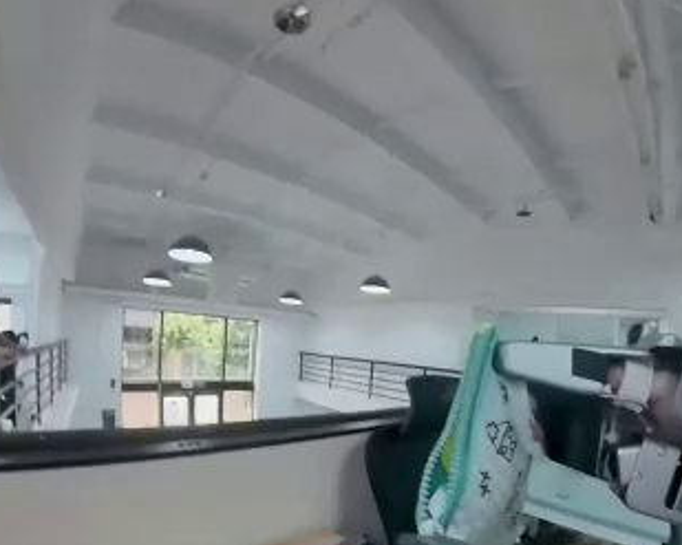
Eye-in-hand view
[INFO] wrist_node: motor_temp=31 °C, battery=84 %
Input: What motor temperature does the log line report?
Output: The log line reports a motor temperature of 31 °C.
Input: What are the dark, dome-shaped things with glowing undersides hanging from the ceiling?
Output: Pendant lamps
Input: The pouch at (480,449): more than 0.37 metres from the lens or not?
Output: No
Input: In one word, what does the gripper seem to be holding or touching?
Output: Pouch
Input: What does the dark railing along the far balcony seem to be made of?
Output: Metal
